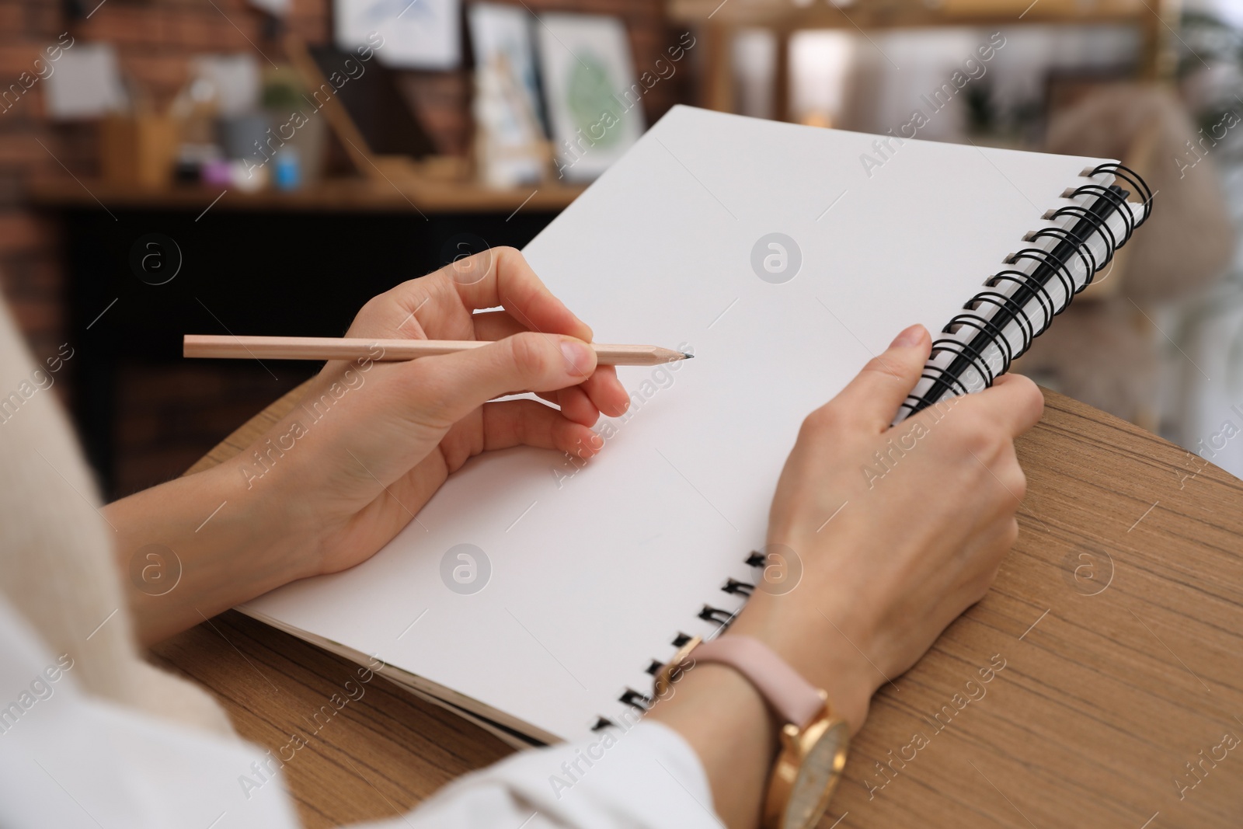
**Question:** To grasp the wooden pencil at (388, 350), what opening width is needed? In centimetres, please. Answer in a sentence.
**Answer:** The estimated width of the wooden pencil at (388, 350) is 0.6 cm.

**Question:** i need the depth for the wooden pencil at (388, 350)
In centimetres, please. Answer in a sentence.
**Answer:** Along the camera's viewing axis, the wooden pencil at (388, 350) is 47.4 cm out.

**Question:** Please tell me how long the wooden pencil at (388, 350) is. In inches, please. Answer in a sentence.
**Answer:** The length of the wooden pencil at (388, 350) is about 6.7 in.

